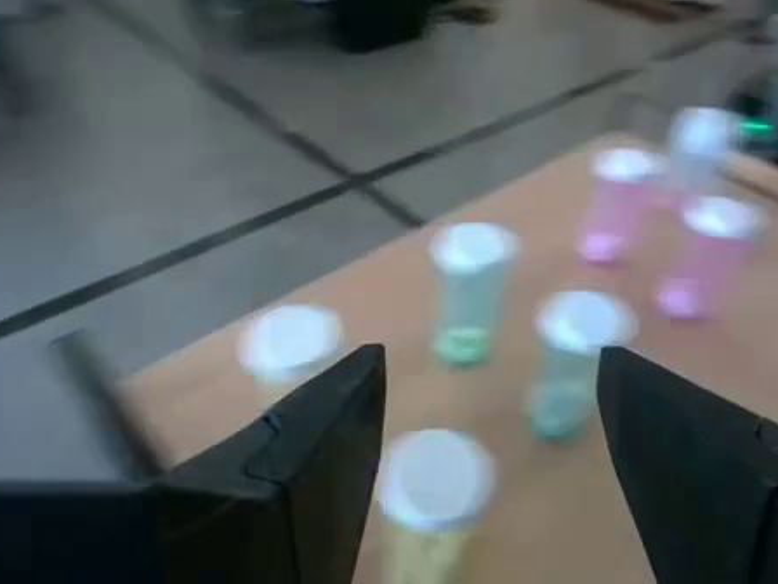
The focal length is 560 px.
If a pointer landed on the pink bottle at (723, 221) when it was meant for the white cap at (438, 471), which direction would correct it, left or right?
left
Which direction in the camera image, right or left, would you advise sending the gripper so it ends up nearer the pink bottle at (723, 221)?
right
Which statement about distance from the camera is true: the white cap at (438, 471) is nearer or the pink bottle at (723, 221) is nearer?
the white cap is nearer
